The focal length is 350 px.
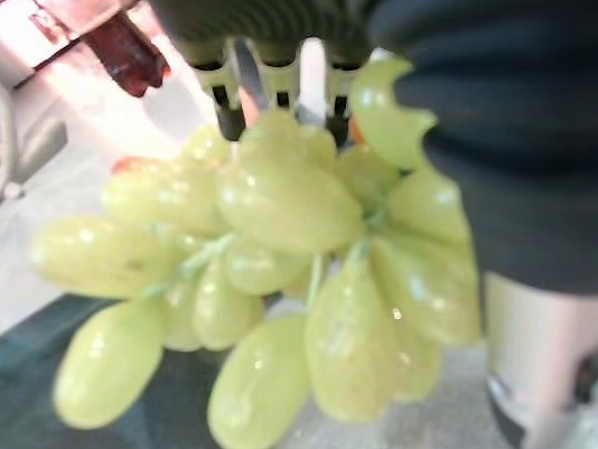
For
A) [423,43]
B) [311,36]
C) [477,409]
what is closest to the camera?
[423,43]

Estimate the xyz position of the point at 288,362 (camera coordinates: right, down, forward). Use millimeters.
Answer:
(-3, 40, 101)

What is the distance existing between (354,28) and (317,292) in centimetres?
6.9

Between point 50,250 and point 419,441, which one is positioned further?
point 419,441

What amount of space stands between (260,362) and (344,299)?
0.030 metres

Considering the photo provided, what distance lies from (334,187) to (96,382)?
9.1cm

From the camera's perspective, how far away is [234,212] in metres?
0.094

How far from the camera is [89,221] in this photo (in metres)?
0.105

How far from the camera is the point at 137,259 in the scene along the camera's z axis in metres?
0.111

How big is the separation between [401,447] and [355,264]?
414 mm

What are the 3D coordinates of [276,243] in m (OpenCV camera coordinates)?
(-0.006, 0.005, 0.096)

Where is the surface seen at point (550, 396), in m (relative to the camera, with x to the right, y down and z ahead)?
(0.048, 0.033, 0.065)

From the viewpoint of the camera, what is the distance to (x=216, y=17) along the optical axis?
0.269ft

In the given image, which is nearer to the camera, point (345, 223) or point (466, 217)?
point (466, 217)

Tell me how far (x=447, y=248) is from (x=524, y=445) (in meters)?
0.046

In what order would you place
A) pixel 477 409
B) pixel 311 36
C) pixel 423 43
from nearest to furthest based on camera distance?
pixel 423 43 < pixel 311 36 < pixel 477 409

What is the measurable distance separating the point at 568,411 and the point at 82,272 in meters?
0.121

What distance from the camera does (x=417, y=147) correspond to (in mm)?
100

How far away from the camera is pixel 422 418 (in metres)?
0.419

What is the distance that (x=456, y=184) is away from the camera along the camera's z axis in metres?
0.061

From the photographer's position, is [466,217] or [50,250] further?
[50,250]

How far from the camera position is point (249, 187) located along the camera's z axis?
0.297 feet

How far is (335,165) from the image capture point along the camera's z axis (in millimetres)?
123
